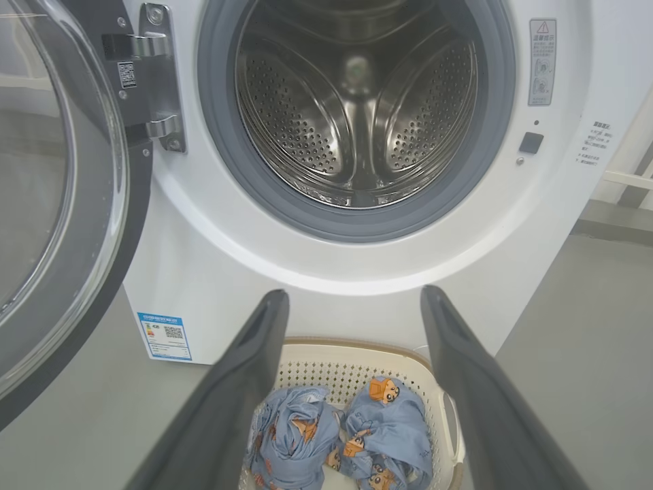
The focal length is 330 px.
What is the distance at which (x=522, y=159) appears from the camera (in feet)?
1.156

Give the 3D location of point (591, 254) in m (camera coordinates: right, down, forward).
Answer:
(0.873, 0.032, 1.013)

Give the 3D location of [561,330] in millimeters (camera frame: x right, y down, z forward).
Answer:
(547, 201, 729)

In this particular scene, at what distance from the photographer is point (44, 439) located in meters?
0.487

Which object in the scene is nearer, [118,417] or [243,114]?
[243,114]

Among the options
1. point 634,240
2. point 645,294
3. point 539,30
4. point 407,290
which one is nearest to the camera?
point 539,30

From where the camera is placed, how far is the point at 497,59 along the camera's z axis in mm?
297

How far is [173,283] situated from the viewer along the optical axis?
473 millimetres

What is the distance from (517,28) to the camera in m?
0.283

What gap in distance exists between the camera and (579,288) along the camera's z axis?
862 mm

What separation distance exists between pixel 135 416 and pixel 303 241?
0.371 metres

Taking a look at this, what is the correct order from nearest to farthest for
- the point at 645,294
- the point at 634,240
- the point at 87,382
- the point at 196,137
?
the point at 196,137
the point at 87,382
the point at 645,294
the point at 634,240

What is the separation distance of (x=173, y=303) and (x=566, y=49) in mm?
555

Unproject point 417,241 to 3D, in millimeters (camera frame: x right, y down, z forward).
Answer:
(118, -4, 428)

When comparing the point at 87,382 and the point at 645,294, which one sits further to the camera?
the point at 645,294

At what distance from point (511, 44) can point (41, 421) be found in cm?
75.8

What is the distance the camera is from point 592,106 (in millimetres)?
300

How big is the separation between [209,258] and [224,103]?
0.633ft

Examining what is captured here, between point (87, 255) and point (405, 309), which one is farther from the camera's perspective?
point (405, 309)

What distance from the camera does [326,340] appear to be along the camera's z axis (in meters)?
0.502

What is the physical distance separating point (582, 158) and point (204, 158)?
411 mm

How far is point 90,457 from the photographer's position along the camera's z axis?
0.476m

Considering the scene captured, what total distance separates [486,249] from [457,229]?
4.6 cm
